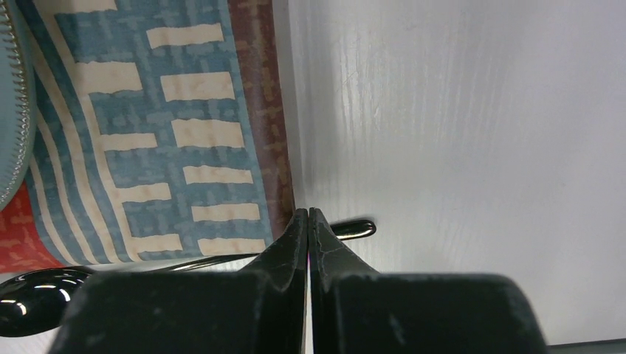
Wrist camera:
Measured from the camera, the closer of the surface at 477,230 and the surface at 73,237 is the surface at 73,237.
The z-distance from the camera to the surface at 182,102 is 12.9 centimetres.
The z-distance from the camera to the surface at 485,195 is 16.7 centimetres.
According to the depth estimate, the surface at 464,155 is 15.6 centimetres from the camera.
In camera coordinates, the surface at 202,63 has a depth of 12.1 centimetres.
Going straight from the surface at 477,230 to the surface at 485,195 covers 2.3 centimetres.
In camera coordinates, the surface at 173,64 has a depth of 12.3 centimetres.
